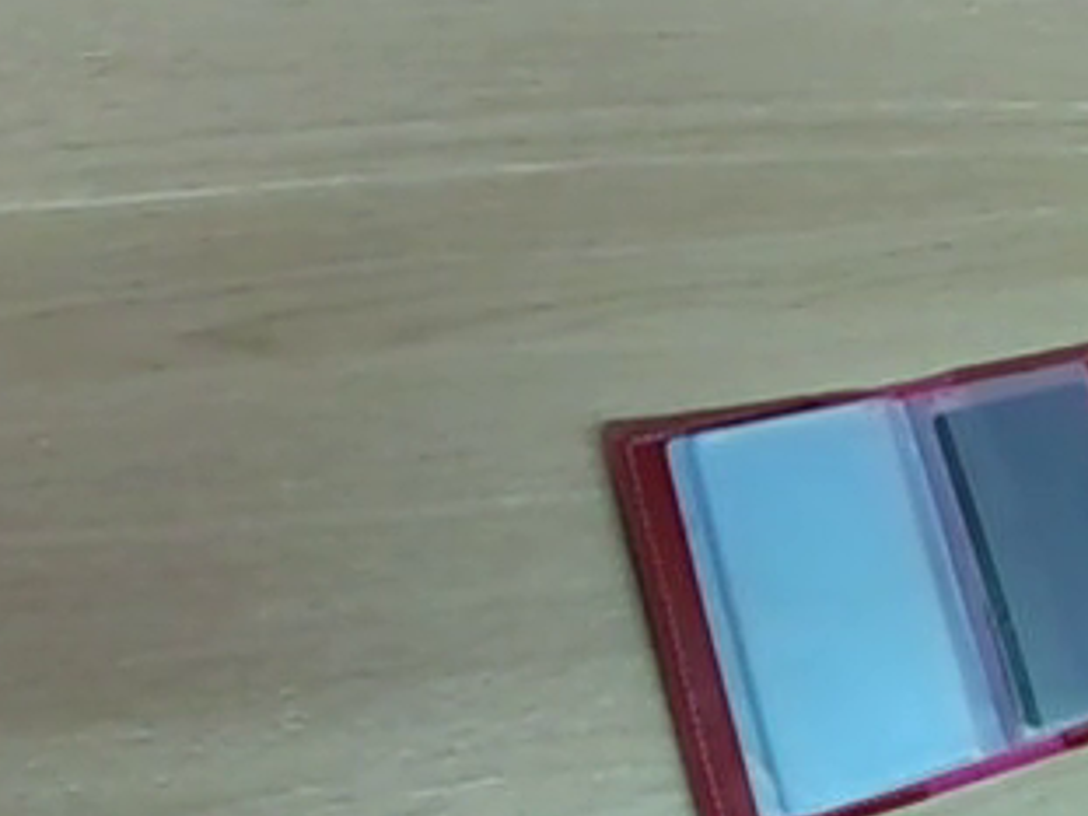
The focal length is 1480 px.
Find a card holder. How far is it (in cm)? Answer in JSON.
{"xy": [921, 586], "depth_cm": 35.7}
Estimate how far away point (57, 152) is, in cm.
34.5
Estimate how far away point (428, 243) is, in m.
0.36
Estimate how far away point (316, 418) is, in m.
0.34
